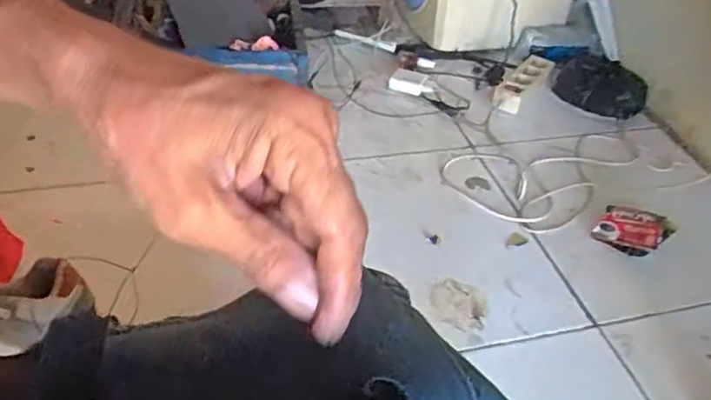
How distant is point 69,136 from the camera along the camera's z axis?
101.6 cm

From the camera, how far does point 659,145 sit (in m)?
1.12

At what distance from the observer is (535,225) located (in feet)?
3.14

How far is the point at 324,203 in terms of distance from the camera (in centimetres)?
21.2

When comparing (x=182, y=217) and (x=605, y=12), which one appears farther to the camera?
(x=605, y=12)

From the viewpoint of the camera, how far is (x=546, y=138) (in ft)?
3.73

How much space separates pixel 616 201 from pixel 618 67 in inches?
13.14

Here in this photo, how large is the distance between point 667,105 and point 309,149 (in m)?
1.09

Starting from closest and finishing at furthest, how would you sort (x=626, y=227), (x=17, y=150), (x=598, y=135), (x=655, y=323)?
(x=655, y=323) → (x=626, y=227) → (x=17, y=150) → (x=598, y=135)

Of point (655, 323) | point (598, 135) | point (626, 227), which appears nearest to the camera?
point (655, 323)

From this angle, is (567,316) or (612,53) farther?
(612,53)

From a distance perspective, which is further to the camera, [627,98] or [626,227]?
[627,98]

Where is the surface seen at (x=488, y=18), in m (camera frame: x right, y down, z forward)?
(0.250, -0.339, 1.222)

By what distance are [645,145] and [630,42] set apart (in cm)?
21.0

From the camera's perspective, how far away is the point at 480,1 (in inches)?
47.14

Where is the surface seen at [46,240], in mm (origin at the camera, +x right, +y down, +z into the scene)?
(-441, 58, 932)

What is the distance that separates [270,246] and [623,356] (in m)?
0.69

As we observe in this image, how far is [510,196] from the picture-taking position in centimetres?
99.9

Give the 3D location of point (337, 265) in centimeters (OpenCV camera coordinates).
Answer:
(-0.6, 2.2, 21.7)

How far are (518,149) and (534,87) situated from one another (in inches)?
6.53

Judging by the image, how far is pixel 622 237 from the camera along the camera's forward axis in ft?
3.00

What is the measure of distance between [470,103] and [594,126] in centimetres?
22.1

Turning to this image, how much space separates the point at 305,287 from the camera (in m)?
0.23
